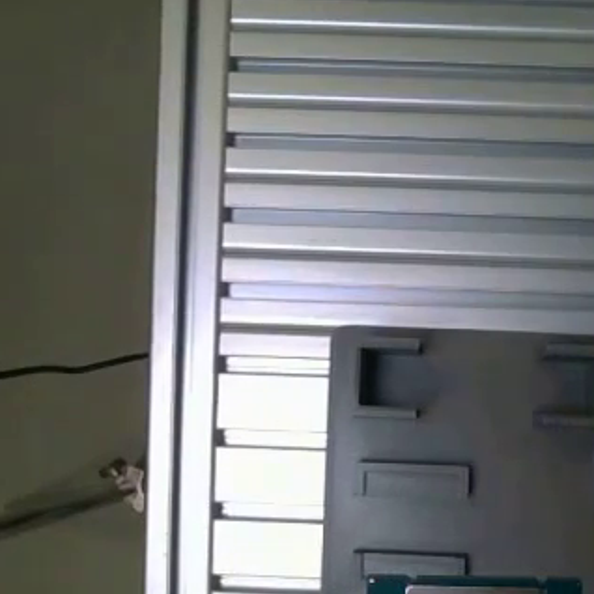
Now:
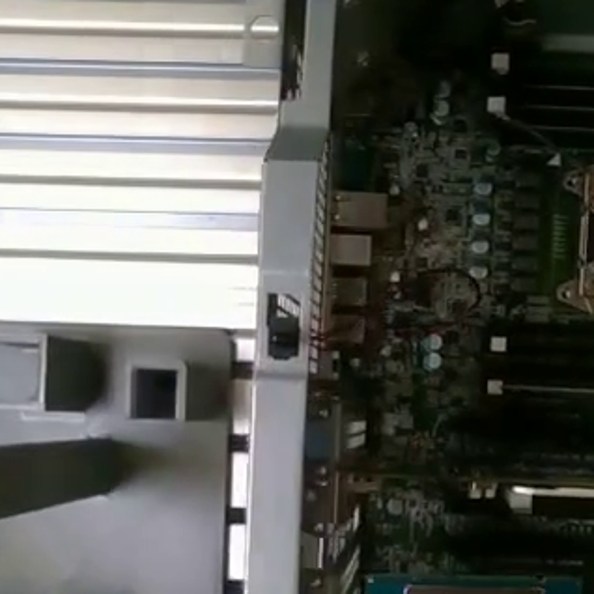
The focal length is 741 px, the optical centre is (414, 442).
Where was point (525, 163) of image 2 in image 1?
out of view
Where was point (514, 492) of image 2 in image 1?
out of view
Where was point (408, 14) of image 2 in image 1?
out of view
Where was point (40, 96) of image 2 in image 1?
[549, 103]
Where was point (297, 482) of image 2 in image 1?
out of view
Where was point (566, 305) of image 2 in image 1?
out of view
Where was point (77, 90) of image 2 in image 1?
[588, 98]
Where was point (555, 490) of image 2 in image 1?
out of view
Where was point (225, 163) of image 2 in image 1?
out of view
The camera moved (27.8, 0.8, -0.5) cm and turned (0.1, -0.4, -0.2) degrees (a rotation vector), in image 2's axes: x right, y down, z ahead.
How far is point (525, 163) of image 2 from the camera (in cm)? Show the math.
Match in image 1: out of view, so can't triangulate
Estimated depth: about 36.7 cm
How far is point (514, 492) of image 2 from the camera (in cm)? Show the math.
Match in image 1: out of view, so can't triangulate
Estimated depth: about 30.8 cm
